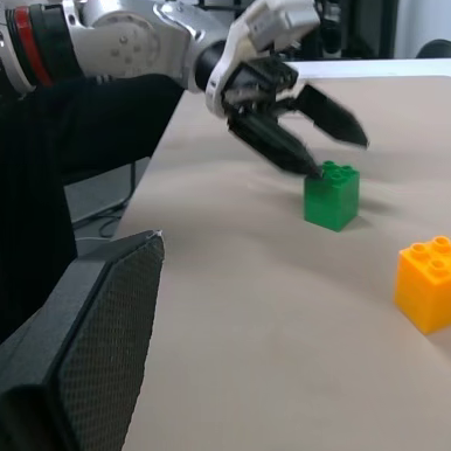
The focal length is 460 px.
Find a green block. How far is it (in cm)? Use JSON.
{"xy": [330, 198], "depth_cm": 31.5}
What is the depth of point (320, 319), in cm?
25.2
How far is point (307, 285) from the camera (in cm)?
27.7
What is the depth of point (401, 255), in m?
0.25
